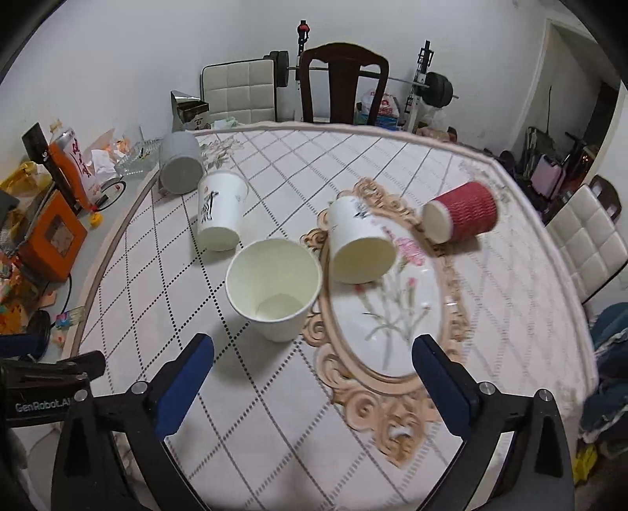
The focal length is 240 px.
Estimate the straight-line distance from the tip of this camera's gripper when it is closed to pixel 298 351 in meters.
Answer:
0.116

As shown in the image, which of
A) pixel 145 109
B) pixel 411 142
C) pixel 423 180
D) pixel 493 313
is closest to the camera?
pixel 493 313

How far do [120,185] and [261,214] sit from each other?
15.10 inches

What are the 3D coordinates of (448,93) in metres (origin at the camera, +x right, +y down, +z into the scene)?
(1.081, -1.374, 1.320)

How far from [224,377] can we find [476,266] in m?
0.366

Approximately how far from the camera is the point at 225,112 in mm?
1054

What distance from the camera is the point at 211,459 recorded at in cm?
16.0

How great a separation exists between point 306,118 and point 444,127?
1433 millimetres

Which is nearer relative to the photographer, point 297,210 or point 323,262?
point 323,262

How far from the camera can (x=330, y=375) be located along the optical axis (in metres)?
0.220

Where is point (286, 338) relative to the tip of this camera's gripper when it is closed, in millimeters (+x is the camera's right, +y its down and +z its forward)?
(-26, 33, 96)

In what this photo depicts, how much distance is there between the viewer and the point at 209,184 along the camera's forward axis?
27.8cm

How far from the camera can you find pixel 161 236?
0.311 meters

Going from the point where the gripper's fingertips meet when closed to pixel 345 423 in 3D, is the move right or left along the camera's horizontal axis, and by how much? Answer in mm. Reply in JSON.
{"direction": "right", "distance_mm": 31}

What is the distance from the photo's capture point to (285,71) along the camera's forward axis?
1391 millimetres

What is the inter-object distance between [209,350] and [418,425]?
0.213m

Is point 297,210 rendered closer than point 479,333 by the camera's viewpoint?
No

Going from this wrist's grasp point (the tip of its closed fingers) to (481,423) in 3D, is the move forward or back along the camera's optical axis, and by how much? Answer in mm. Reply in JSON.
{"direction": "back", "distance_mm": 79}

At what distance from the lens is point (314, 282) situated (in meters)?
0.192

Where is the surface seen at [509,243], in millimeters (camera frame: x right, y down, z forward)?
(368, -42, 339)

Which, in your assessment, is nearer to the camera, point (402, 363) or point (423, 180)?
point (402, 363)

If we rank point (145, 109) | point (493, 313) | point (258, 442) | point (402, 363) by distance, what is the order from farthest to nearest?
point (145, 109) → point (493, 313) → point (402, 363) → point (258, 442)

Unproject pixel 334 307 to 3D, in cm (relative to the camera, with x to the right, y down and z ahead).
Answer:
(2.4, 4.5, 26.2)

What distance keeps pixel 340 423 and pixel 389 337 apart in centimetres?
10.5

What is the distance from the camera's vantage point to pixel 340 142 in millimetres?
478

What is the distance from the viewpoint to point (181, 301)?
255 millimetres

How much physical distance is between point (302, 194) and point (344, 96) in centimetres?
90.2
